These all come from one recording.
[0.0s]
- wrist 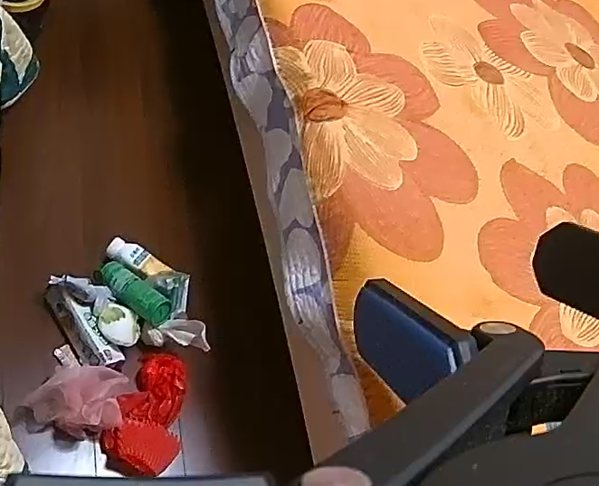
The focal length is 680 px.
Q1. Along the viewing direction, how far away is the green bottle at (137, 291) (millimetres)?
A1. 1091 mm.

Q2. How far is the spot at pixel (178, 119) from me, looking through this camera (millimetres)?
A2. 1446 mm.

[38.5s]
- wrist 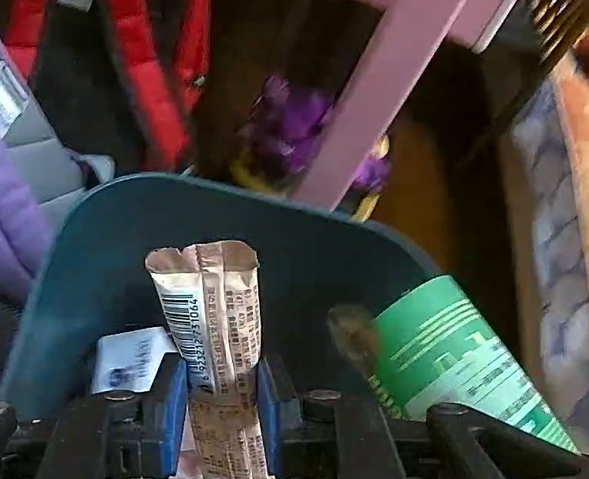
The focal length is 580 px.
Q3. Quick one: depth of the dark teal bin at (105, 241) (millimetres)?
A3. 317 mm.

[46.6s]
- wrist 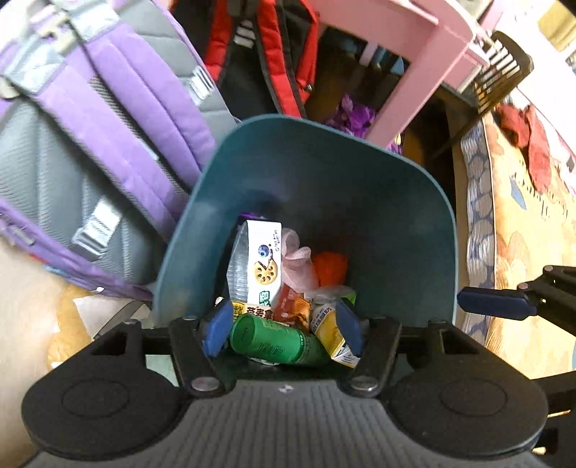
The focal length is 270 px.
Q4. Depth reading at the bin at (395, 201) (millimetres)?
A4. 270 mm.

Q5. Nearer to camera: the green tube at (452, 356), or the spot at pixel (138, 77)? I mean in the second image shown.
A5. The green tube at (452, 356).

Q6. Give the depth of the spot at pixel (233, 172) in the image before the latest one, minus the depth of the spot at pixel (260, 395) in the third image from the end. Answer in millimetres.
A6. -355 mm.

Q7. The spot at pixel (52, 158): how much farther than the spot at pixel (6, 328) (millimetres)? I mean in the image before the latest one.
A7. 83 mm.

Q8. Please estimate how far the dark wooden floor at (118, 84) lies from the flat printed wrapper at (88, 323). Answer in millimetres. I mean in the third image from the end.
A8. 630 mm.

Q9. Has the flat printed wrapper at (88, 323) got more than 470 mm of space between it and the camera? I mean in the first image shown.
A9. Yes.

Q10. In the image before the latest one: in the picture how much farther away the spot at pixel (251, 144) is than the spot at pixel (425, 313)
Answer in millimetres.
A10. 612 mm.

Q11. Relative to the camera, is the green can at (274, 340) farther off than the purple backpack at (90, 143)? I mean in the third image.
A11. Yes.

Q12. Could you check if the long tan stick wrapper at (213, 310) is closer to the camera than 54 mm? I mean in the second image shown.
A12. No.

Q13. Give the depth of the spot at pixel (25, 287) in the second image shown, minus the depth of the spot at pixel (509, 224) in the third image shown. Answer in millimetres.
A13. -225 mm.

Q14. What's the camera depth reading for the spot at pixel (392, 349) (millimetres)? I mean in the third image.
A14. 78 mm.

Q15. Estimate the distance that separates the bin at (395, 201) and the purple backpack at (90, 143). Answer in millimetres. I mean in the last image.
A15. 299 mm.

